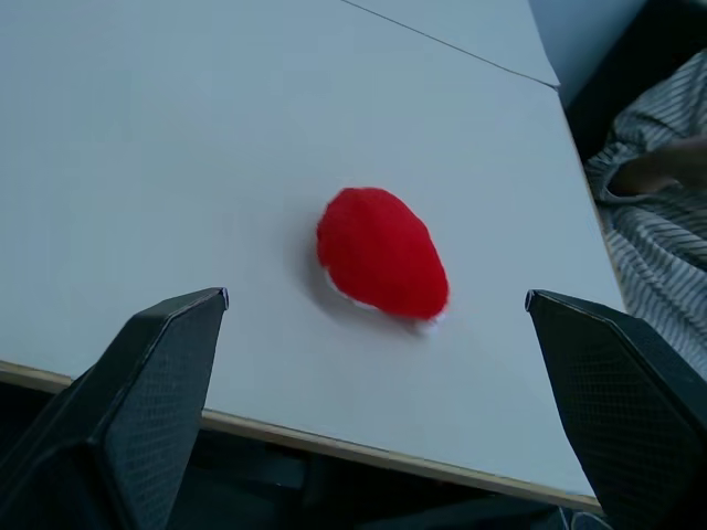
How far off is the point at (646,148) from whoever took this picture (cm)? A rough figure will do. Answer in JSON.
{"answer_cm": 72}
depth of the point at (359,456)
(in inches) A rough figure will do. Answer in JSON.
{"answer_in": 7}
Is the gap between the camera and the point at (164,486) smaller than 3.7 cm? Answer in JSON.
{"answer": false}
